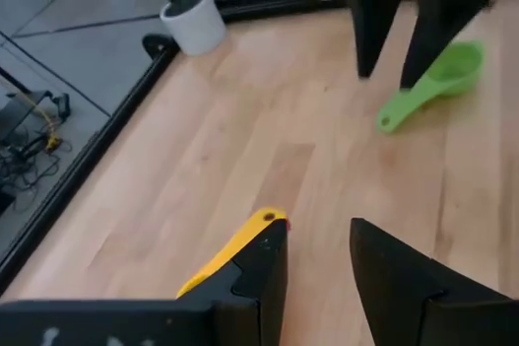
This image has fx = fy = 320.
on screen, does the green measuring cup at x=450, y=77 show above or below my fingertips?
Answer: Above
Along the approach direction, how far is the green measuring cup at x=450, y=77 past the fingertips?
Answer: 27.7 centimeters
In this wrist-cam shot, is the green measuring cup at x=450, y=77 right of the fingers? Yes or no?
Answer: Yes
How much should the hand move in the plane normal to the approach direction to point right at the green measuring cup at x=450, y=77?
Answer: 17.1 centimeters to the right, 4.3 centimeters up
